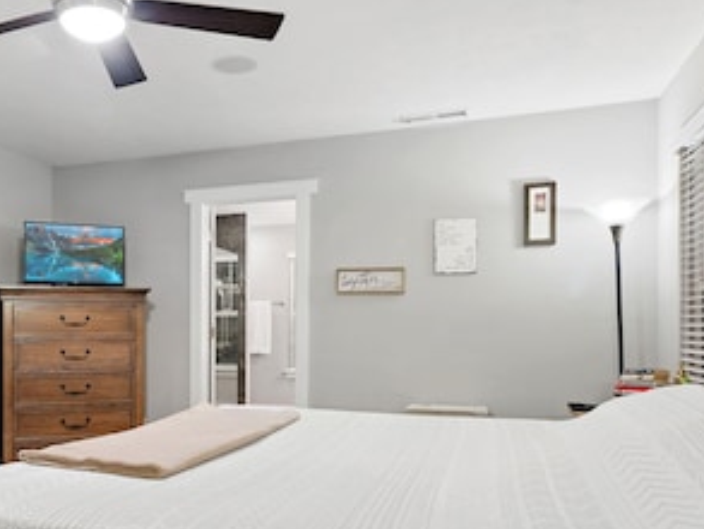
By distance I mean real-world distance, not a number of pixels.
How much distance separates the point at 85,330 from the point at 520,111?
3308 mm

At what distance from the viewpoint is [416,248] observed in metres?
4.86

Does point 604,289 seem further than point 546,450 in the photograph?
Yes

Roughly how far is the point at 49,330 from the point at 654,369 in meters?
3.94

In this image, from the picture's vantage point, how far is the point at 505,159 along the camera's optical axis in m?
4.81

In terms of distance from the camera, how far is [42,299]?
447 cm

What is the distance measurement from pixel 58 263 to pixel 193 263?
104 cm

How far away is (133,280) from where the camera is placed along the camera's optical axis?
5209 millimetres

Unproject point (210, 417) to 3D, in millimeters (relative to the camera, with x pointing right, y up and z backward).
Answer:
(-536, -573, -2395)

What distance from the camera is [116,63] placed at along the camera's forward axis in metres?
2.60

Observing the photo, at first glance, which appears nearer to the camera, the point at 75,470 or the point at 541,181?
the point at 75,470

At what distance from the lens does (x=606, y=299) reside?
15.2 ft

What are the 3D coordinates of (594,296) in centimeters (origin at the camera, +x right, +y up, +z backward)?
(145, -23, -464)

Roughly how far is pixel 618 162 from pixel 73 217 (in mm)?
3992

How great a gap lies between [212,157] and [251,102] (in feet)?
3.74

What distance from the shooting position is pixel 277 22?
2.34 meters

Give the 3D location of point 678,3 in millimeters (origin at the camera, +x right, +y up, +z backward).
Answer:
(1326, 1090, -3367)

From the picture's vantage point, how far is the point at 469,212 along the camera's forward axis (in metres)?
4.81

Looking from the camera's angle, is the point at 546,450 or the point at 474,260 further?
the point at 474,260

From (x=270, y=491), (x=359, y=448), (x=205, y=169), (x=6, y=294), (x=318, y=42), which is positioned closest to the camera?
(x=270, y=491)

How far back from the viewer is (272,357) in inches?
278

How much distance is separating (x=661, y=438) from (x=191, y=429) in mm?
1282

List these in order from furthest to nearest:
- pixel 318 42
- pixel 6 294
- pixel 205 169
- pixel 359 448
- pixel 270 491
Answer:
pixel 205 169 > pixel 6 294 > pixel 318 42 > pixel 359 448 > pixel 270 491
